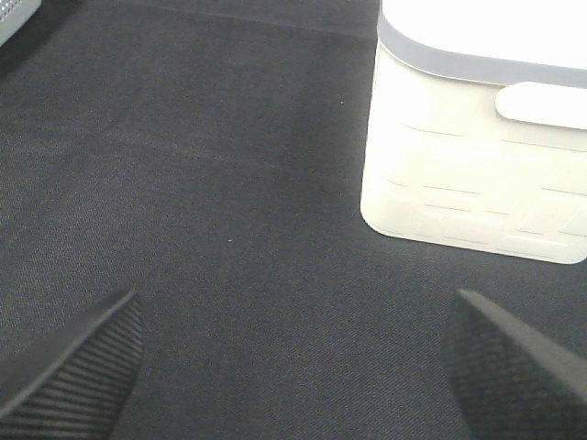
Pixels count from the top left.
Camera-to-white bin at (477, 156) range, in mm? Leave out the unit.
=> 323
Determine the distance from the white bin at (477, 156) to point (573, 17). Report lengths in mm. Leave out the unit.
=> 99
Between point (487, 148) and point (375, 303), how far is it, in mm? Leave out the unit.
=> 157
Point (53, 250) is how far from point (476, 249), in mm? Leave out the unit.
=> 379
What's the depth to point (375, 303), in mm? Leave out the unit.
=> 391
What's the camera depth reading for point (573, 17), in mm? Leave out the unit.
=> 281
how far is it point (172, 247) to point (20, 268)
Report lengths in mm. Leave out the unit.
=> 126
Of the two, point (53, 250) and point (487, 148), which one is farther back?
=> point (53, 250)
